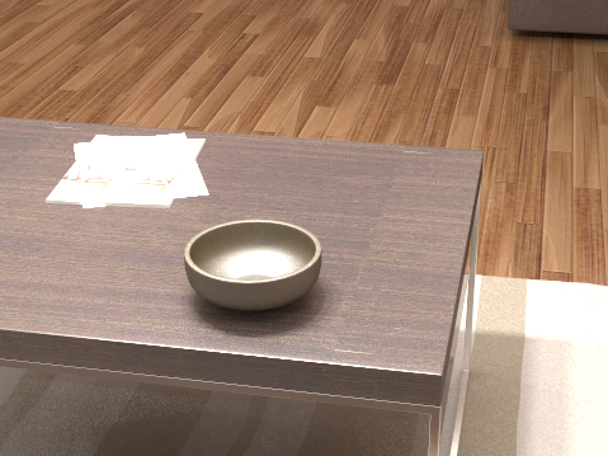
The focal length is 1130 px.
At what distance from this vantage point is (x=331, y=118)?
410cm

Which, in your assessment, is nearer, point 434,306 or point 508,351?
point 434,306

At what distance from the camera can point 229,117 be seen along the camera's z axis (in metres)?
4.12

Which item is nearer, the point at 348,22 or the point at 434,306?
the point at 434,306

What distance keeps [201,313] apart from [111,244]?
300mm

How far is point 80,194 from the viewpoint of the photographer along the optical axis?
2.17 metres

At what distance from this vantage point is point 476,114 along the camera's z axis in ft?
13.5

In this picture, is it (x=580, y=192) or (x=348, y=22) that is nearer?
(x=580, y=192)

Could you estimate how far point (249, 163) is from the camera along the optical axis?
2314 millimetres

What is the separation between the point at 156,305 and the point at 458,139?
2283mm

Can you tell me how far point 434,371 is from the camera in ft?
5.32

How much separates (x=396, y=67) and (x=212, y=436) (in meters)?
2.88

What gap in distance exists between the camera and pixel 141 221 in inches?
81.8

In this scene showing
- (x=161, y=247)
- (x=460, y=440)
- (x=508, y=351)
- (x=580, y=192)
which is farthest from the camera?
(x=580, y=192)

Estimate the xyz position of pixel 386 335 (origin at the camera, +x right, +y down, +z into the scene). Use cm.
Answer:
(13, 16, 171)

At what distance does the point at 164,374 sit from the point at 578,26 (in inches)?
140

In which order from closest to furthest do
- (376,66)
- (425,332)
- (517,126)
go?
(425,332)
(517,126)
(376,66)

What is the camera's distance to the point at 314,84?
4.43m

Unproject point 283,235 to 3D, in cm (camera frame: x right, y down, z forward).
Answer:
(-3, 1, 188)

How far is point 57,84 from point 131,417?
106 inches

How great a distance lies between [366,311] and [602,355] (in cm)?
108

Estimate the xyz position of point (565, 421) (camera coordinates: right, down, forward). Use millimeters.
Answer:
(567, 418, 2425)

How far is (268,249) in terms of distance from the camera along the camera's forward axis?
1.90 meters
